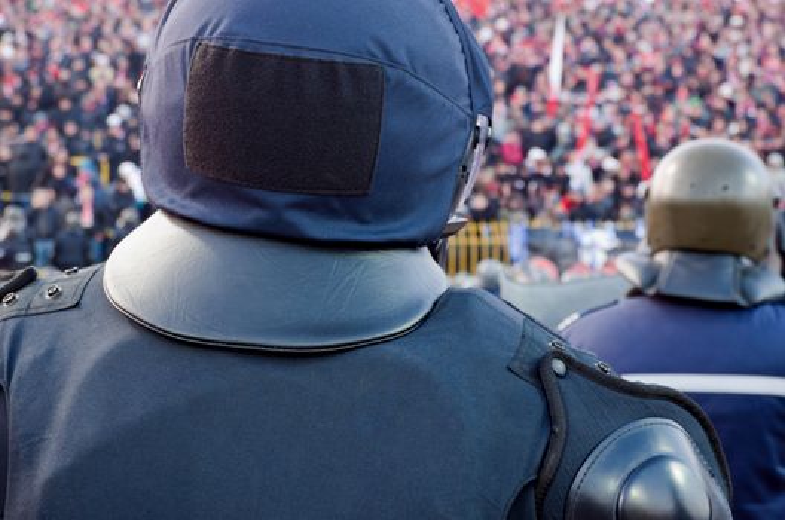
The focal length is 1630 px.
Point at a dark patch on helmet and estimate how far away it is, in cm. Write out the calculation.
Position in the image: (283, 121)
Endpoints: (186, 106), (379, 135)
Span in pixels = sqrt((379 - 186)^2 + (135 - 106)^2) = 195 px
Actual span ≈ 17.8 cm
Distance from the camera = focal length * actual span / span in pixels = 1630 * 17.8 / 195 = 148.8 cm
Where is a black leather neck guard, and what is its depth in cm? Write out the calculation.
Position in the image: (268, 288)
Endpoints: (104, 277), (434, 300)
Span in pixels = sqrt((434 - 104)^2 + (300 - 277)^2) = 331 px
Actual span ≈ 30.2 cm
Distance from the camera = focal length * actual span / span in pixels = 1630 * 30.2 / 331 = 148.7 cm
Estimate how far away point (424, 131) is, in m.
1.50
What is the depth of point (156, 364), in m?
1.47
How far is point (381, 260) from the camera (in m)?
1.51
